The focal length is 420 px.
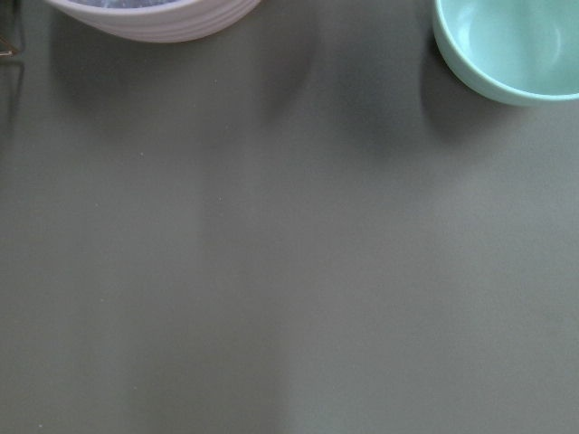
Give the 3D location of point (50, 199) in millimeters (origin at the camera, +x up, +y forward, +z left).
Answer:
(12, 306, 176)

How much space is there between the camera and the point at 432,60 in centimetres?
30.6

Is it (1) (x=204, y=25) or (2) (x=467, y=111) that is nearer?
(1) (x=204, y=25)

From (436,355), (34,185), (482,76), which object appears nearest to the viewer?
(482,76)

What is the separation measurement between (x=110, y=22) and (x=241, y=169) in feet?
0.397

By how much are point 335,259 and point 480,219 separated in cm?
10.6

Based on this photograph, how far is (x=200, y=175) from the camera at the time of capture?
0.997ft

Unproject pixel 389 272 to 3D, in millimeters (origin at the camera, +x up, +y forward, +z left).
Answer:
(-40, 293, -69)

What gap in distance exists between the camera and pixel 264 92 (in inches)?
12.11

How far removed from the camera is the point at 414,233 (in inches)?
11.61

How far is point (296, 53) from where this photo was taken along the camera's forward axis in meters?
0.309

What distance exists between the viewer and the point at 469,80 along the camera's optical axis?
268 mm

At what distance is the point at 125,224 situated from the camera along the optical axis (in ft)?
0.992

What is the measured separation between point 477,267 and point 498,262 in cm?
1.5

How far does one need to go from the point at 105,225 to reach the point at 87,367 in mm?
101

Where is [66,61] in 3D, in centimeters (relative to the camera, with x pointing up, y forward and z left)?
(11.6, 31.5, 16.9)

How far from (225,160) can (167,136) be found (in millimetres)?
47

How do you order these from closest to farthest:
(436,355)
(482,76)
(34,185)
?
(482,76) < (436,355) < (34,185)

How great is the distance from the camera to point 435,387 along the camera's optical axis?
285mm

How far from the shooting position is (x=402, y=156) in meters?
0.300

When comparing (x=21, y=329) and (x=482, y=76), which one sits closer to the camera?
(x=482, y=76)

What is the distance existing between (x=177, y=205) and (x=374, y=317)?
0.160 m
